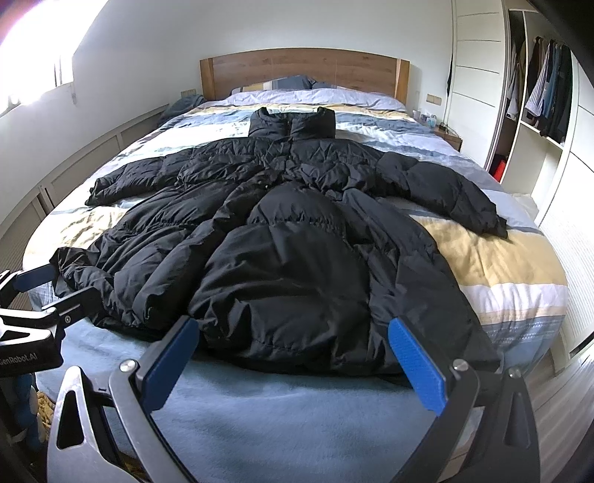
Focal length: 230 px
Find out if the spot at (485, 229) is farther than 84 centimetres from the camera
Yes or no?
No.

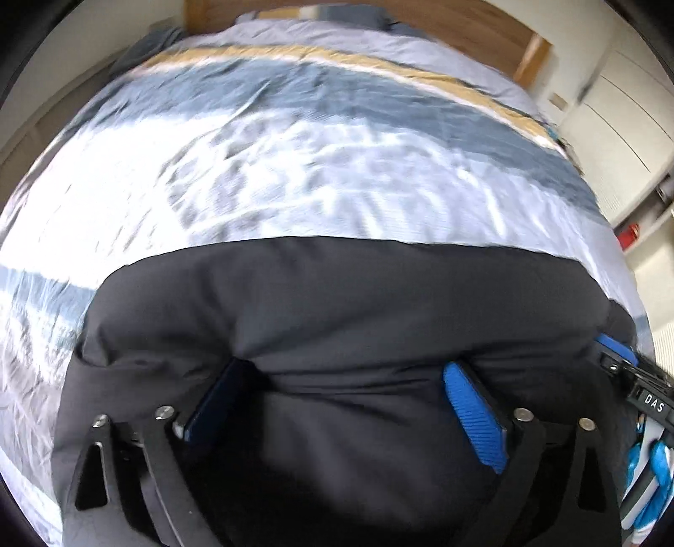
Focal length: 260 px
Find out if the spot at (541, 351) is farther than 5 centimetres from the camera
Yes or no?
Yes.

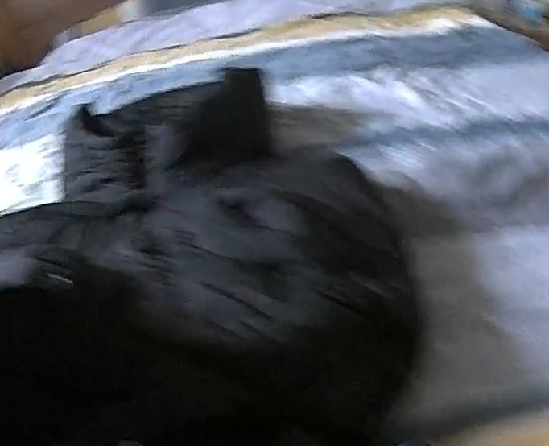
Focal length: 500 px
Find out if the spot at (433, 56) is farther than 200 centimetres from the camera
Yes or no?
No.

